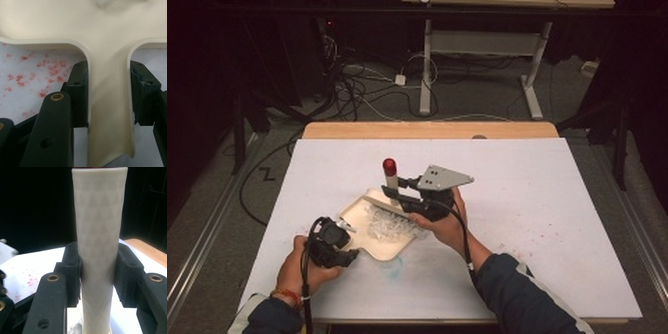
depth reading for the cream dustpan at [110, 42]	10 centimetres
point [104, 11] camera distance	10 centimetres
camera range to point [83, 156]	11 centimetres
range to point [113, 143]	9 centimetres
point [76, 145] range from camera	11 centimetres
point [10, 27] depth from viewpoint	11 centimetres
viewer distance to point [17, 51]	12 centimetres
